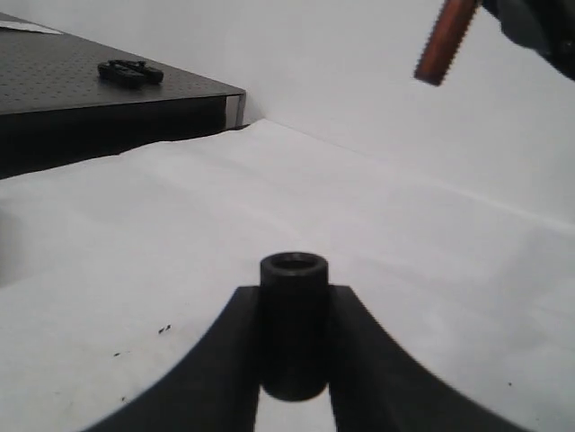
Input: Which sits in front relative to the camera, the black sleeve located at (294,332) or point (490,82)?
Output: The black sleeve located at (294,332).
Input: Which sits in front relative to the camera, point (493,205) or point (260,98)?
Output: Point (493,205).
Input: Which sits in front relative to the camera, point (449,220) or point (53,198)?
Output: Point (53,198).
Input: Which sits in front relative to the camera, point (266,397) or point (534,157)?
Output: Point (266,397).
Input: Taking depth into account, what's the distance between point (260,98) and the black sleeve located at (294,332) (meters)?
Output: 0.841 m.
